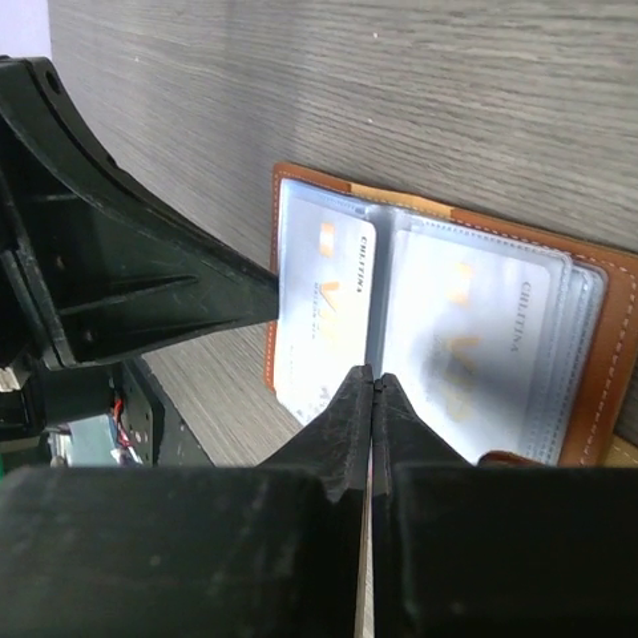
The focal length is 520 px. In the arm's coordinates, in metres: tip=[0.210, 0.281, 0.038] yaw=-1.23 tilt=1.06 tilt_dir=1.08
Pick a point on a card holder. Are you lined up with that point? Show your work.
Card holder: pixel (600, 298)
Spot straight below the gripper: (420, 370)
Error right in the image ≈ 0.054 m
Error up in the image ≈ 0.027 m
Image right, in the arm's axes = (cos(yaw), sin(yaw)) = (cos(-1.23), sin(-1.23)) = (0.334, -0.942)
Image up, in the arm's axes = (-sin(yaw), cos(yaw)) = (0.942, 0.334)
Move = error right × image right + error up × image up = 0.054 × (0.334, -0.942) + 0.027 × (0.942, 0.334) = (0.043, -0.042) m
Target = tip + move = (0.210, 0.281) + (0.043, -0.042) = (0.253, 0.239) m
Length of the move = √(0.043² + (-0.042)²) = 0.060 m
Lined up (within 0.02 m)? 0.060 ≥ 0.02, so no
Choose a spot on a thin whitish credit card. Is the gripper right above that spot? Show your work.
Thin whitish credit card: pixel (328, 245)
Spot straight below the gripper: (420, 370)
Error right in the image ≈ -0.040 m
Error up in the image ≈ 0.037 m
Image right, in the arm's axes = (cos(yaw), sin(yaw)) = (cos(-1.23), sin(-1.23)) = (0.334, -0.942)
Image up, in the arm's axes = (-sin(yaw), cos(yaw)) = (0.942, 0.334)
Move = error right × image right + error up × image up = -0.040 × (0.334, -0.942) + 0.037 × (0.942, 0.334) = (0.021, 0.050) m
Target = tip + move = (0.210, 0.281) + (0.021, 0.050) = (0.231, 0.331) m
Length of the move = √(0.021² + 0.050²) = 0.054 m
Lined up (within 0.02 m)? 0.054 ≥ 0.02, so no
